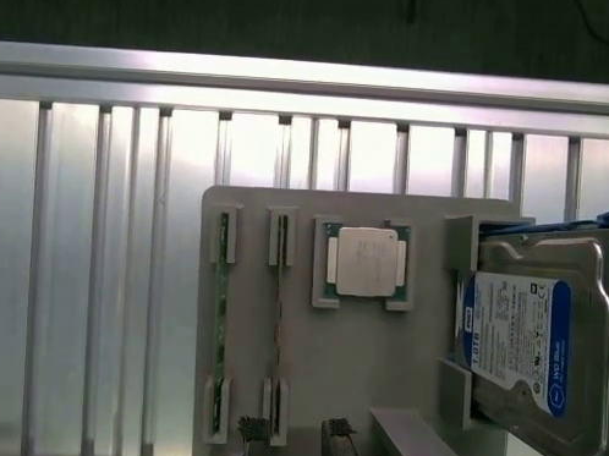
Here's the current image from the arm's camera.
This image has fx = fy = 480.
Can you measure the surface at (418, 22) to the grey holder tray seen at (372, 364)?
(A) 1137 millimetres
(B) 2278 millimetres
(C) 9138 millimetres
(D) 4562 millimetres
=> (A)
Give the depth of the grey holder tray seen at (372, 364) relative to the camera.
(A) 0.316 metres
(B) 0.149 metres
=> (A)
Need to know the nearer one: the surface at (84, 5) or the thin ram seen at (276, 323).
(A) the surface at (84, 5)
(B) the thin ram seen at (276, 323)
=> (B)
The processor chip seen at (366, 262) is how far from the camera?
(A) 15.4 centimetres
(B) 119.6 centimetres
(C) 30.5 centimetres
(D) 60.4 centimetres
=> (C)
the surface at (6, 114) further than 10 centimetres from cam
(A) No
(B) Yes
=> (B)
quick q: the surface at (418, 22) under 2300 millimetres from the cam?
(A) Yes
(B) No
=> (A)
